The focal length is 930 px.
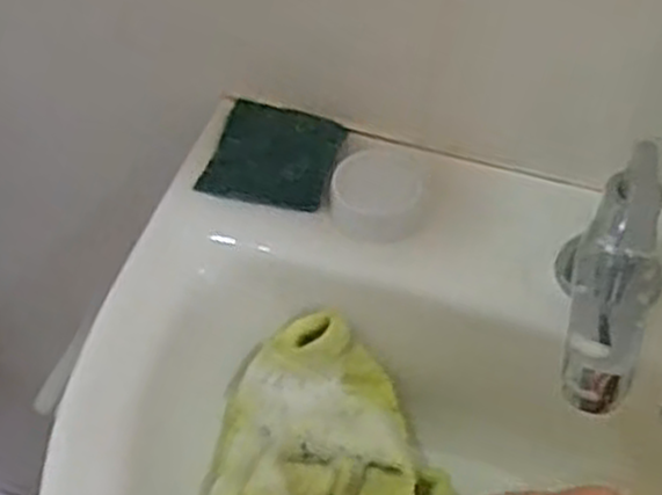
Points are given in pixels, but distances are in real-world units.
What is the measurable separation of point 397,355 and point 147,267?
14.7cm

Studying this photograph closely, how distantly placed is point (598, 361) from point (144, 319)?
0.746 ft

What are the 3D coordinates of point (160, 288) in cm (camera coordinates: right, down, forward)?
(-9.0, 2.2, 48.9)

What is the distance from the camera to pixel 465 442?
0.534 m

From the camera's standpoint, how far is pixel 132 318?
1.560ft

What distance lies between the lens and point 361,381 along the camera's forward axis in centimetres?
52.3

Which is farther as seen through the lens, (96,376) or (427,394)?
(427,394)

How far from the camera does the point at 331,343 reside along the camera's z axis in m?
0.504

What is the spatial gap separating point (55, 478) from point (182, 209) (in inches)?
6.20

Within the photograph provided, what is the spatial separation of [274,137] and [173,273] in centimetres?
10.1

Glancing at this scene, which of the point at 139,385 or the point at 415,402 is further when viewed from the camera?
the point at 415,402

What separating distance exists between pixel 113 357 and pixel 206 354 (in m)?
0.063

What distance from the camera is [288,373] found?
20.26 inches

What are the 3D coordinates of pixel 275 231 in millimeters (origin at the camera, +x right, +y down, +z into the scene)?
(-31, -9, 507)

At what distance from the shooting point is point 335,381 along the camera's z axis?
0.522 meters

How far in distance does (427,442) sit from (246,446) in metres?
0.114

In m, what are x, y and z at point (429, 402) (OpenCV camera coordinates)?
(0.056, 0.088, 0.530)

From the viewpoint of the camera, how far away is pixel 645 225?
44.1 centimetres

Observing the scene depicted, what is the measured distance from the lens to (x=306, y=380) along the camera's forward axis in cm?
51.9

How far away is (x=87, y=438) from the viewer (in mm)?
438

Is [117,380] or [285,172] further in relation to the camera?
[285,172]
